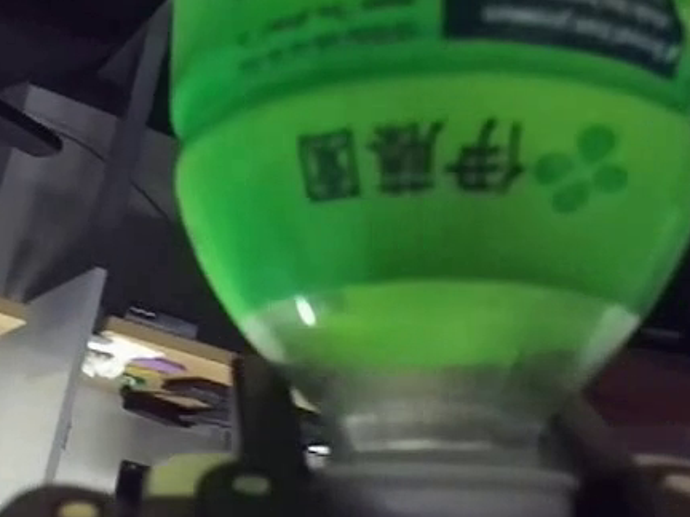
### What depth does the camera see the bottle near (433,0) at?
About 5.4 in from the camera.

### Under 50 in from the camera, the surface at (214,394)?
no

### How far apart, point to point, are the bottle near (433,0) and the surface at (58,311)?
Best guess: 81.3 in.

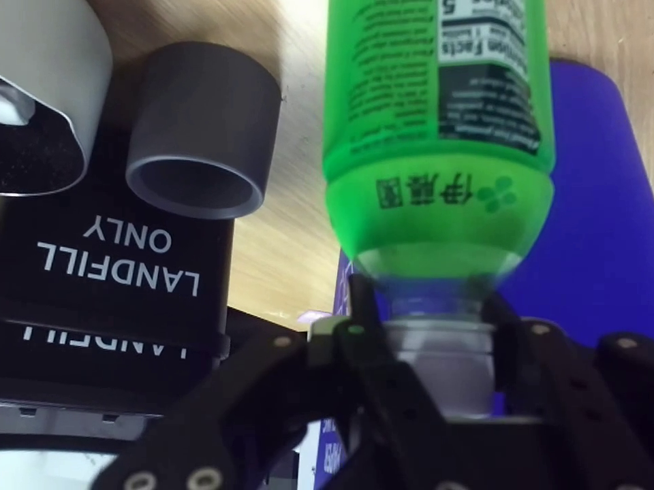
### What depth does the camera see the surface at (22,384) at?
About 11.9 in from the camera.

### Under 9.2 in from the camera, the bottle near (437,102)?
yes

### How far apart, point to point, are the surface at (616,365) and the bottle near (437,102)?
Best guess: 3.0 in.

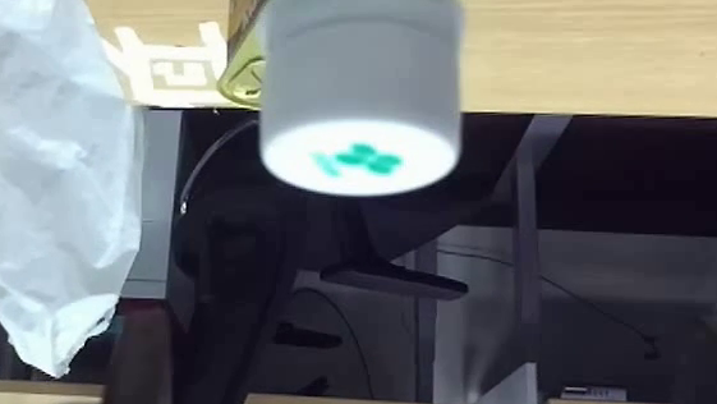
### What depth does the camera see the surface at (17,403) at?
About 84.6 in from the camera.

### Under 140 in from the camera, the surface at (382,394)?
yes

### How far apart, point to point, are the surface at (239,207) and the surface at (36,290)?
Best guess: 39.6 in.

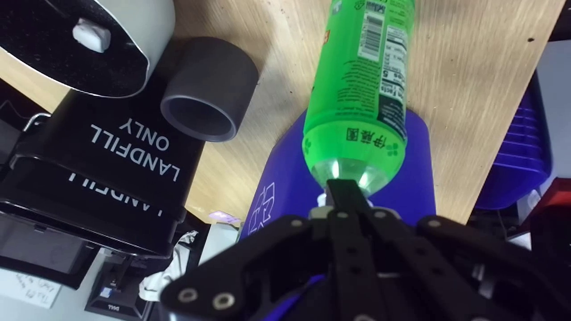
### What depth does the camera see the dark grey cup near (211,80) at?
About 13.0 in from the camera.

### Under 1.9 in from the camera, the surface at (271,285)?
no

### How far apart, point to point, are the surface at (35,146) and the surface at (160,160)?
Best guess: 4.7 in.

